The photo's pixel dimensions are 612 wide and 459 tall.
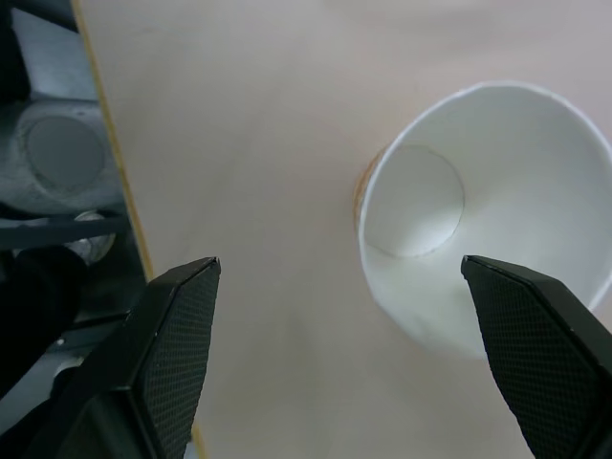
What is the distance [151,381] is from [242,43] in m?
0.159

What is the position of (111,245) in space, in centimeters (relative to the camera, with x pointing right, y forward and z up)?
(-32.9, 66.5, -2.2)

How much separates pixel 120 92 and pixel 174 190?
0.051 m

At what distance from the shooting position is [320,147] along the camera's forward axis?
183mm

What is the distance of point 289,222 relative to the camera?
0.614 ft

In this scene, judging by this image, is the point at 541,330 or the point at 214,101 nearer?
the point at 541,330

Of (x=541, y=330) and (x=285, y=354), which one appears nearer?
(x=541, y=330)

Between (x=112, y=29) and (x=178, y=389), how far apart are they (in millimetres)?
168

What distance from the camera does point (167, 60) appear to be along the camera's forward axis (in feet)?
0.571

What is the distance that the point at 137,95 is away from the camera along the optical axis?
17.6 centimetres

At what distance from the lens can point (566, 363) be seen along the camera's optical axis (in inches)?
2.54

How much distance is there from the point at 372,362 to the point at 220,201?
0.111m

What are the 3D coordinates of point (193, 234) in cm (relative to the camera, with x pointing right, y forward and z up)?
(-5.2, 18.6, -0.1)

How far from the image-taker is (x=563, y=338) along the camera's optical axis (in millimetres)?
65

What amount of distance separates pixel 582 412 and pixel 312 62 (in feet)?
0.536

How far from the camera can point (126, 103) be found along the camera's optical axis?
0.176 meters

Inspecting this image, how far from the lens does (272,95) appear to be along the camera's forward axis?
0.179m

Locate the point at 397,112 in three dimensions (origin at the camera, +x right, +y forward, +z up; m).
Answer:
(0.046, 0.182, 0.057)

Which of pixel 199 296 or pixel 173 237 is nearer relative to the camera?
pixel 199 296

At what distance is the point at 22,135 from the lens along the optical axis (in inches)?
11.01

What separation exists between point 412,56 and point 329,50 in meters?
0.039
